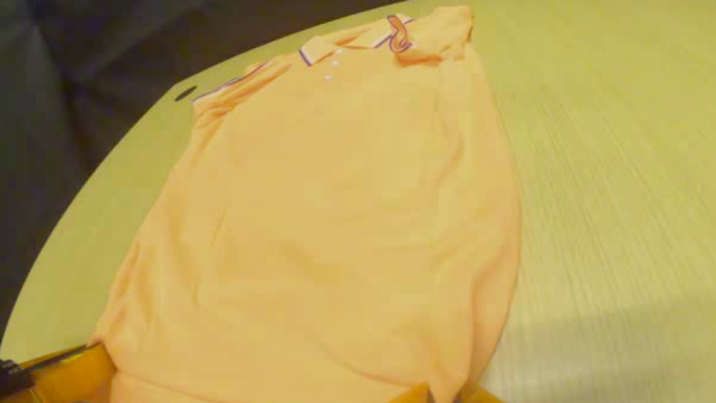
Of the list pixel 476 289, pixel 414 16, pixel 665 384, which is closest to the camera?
pixel 665 384

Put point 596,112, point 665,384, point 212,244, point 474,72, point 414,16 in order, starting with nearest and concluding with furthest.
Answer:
point 665,384 → point 596,112 → point 212,244 → point 474,72 → point 414,16

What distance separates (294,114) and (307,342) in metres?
0.267

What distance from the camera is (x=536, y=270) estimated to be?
15.7 cm

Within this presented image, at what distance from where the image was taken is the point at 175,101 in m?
0.674

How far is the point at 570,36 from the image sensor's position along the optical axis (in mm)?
322

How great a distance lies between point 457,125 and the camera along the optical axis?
10.09 inches

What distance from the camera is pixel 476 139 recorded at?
0.238 m

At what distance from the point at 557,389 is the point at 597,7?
20.05 inches

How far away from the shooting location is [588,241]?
15.6 cm

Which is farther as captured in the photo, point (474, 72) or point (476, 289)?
point (474, 72)

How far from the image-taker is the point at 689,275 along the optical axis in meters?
0.119

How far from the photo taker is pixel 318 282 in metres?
0.201

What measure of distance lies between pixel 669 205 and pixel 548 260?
7.7 cm

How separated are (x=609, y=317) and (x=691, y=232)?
0.227ft

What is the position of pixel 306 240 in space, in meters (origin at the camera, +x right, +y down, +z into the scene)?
(-0.032, 0.026, 0.230)

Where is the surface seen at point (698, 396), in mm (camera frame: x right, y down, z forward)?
(123, 83, 82)

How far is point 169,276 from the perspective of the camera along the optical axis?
0.255 metres

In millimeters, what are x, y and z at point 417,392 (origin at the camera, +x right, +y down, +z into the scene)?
(19, 79, 123)

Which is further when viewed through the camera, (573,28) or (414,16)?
(414,16)

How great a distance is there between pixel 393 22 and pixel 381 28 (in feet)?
0.207

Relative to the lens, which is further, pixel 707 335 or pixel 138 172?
pixel 138 172

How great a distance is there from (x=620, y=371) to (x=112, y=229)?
0.469 m
